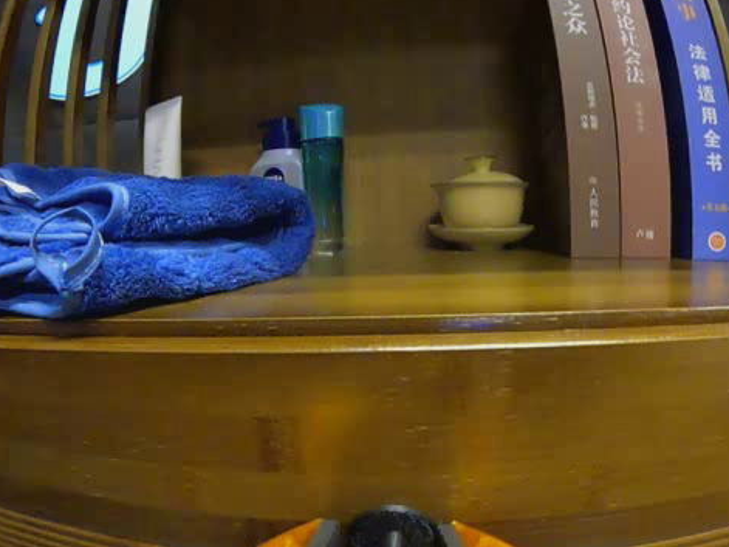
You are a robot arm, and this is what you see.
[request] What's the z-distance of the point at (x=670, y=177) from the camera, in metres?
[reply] about 0.304 m
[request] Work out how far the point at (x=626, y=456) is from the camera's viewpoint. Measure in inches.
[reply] about 4.8 in
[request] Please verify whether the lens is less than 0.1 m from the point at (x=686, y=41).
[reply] no
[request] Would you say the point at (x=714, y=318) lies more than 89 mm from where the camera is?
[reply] yes
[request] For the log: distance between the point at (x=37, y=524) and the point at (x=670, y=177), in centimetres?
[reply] about 42.4 cm
